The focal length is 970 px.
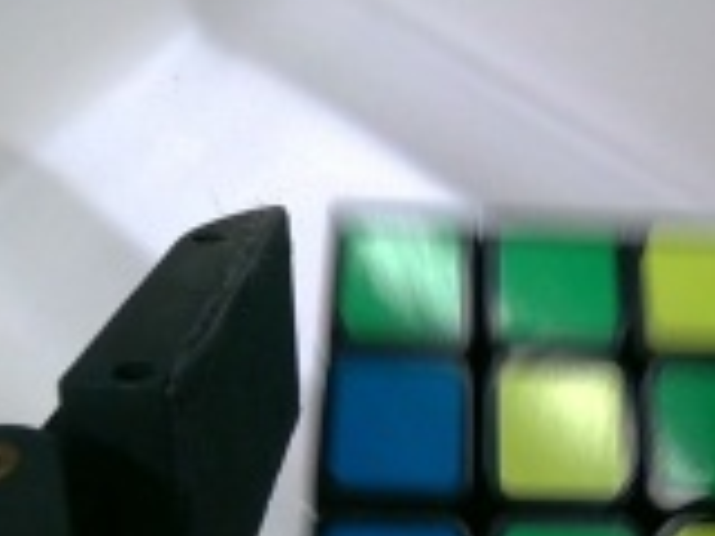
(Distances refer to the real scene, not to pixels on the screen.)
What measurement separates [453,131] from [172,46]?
3.88 inches

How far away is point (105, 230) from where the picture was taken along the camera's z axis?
0.970 ft

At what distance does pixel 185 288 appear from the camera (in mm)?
88

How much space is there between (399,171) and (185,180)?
6.5 cm

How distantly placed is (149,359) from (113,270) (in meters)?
0.22

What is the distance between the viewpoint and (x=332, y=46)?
31.5cm

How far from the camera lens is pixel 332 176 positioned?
29.5 cm

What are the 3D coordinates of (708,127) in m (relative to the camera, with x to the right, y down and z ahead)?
(0.095, -0.038, 0.251)

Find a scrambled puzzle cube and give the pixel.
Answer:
(565,462)

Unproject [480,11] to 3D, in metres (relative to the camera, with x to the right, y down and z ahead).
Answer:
(0.037, -0.077, 0.286)

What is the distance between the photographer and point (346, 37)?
31.5 cm

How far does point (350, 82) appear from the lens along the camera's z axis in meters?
0.31

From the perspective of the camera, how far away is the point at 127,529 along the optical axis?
0.252ft

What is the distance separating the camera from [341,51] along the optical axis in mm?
314

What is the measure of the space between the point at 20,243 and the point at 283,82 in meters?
0.09
